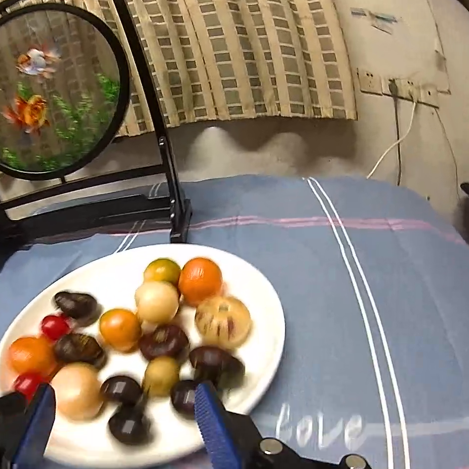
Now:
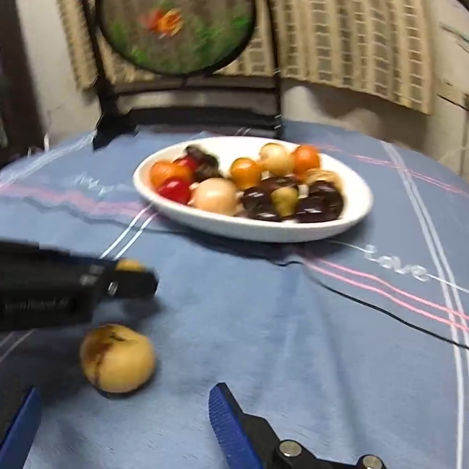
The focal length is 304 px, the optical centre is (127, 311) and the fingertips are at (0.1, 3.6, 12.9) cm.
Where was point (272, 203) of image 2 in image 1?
[143, 392]
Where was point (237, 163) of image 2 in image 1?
[108, 318]
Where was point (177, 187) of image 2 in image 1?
[30, 388]
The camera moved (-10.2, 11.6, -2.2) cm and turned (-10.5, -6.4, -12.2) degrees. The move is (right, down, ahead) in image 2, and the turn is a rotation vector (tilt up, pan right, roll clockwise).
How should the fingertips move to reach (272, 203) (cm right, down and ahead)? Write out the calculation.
In image 1: (143, 392)
Lens distortion: too large to triangulate
Depth by eye: about 22.9 cm
Right of the camera: about 12.5 cm
Down from the camera: about -9.3 cm
Offset = (right, down, depth) - fingertips = (12.5, -9.3, 22.9) - (0.1, 3.6, 12.9) = (12.4, -12.9, 10.0) cm
If I closed now, would that point be between the fingertips? no
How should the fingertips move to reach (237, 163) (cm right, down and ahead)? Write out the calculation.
In image 1: (108, 318)
Lens distortion: too large to triangulate
Depth by eye: about 27.8 cm
Right of the camera: about 11.7 cm
Down from the camera: about -15.6 cm
Offset = (right, down, depth) - fingertips = (11.7, -15.6, 27.8) - (0.1, 3.6, 12.9) = (11.6, -19.2, 14.9) cm
If I closed now, would that point be between the fingertips? no
